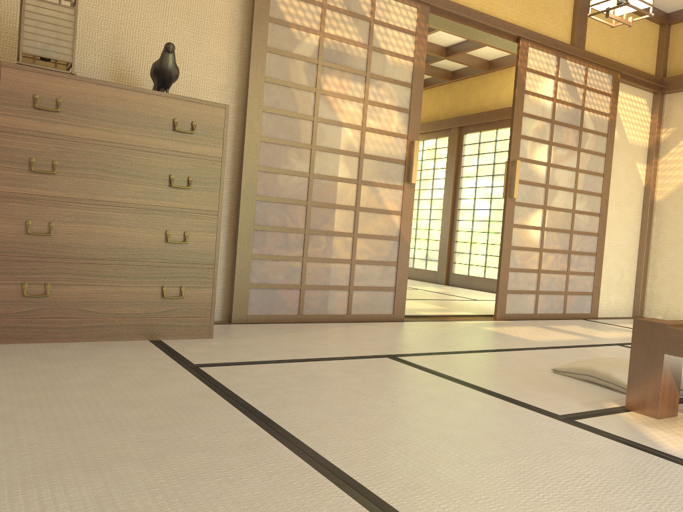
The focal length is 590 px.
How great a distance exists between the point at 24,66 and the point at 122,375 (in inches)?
54.6

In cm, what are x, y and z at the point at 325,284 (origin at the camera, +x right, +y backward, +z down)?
(-11, -392, 19)

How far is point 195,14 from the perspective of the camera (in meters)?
3.44

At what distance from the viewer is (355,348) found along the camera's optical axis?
306cm

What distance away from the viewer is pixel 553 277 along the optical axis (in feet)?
16.8

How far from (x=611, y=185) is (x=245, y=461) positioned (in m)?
5.13

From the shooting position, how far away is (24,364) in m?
2.23

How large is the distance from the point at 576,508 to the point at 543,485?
0.12 meters

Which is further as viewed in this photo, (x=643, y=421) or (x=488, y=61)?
(x=488, y=61)

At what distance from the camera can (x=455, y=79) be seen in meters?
8.33

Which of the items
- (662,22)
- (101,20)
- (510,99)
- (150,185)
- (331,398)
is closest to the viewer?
(331,398)

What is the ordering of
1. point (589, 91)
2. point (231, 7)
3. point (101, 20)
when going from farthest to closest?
point (589, 91)
point (231, 7)
point (101, 20)

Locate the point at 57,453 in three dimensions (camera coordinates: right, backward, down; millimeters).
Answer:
(-684, -1425, 475)

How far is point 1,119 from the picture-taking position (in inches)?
97.3

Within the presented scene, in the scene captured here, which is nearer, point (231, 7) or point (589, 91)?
point (231, 7)

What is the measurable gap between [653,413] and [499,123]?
603 centimetres

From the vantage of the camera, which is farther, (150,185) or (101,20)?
(101,20)

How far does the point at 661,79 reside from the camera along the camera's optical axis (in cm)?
579

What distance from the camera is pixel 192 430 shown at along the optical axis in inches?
65.1

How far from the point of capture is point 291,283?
12.4ft

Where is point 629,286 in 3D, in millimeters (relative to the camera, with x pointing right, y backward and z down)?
(2856, -5870, 301)

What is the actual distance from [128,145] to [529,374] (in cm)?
215

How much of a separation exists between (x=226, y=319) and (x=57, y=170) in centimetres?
143
